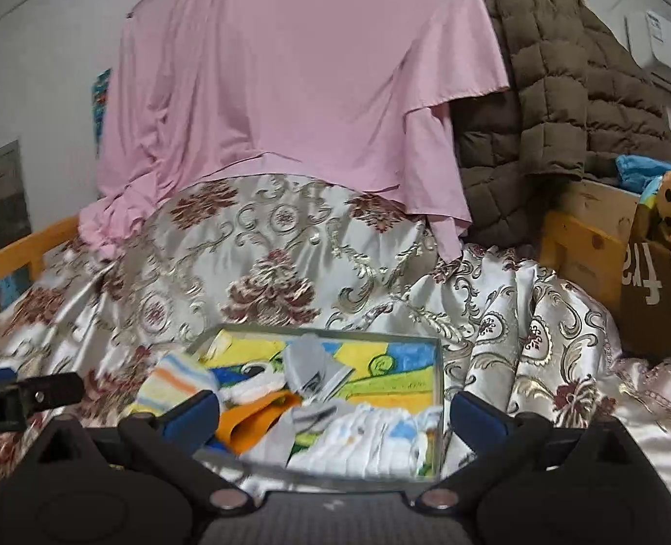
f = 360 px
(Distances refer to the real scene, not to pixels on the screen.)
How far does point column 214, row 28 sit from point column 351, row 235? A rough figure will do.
866 millimeters
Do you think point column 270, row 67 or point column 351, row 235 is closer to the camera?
point column 351, row 235
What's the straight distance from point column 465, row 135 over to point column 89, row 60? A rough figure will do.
1350 millimeters
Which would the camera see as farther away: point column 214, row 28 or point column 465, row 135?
point column 214, row 28
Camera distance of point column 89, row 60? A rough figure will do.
966 millimeters
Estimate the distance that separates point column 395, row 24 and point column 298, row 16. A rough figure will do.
293 millimeters
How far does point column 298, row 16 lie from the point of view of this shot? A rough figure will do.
907 millimeters
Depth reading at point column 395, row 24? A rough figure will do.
895 millimeters
